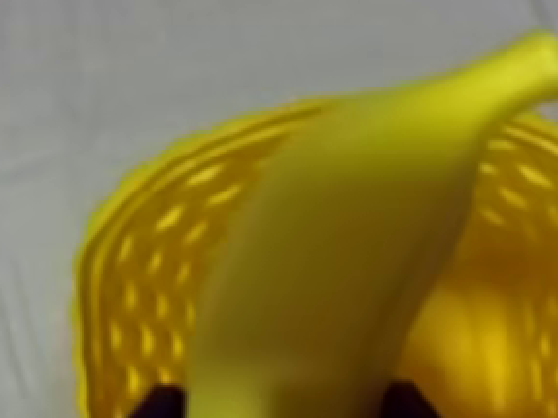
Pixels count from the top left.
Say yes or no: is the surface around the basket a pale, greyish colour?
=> Yes, the surface around the basket is pale grey.
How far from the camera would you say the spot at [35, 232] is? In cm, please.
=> About 36.5 cm.
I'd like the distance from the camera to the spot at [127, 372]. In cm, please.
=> About 26.3 cm.
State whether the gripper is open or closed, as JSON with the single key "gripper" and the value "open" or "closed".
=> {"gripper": "open"}
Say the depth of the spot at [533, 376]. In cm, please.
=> About 29.9 cm.
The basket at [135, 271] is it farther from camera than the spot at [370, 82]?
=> No.
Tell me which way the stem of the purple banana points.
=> The banana is yellow; its stem points to the upper right.
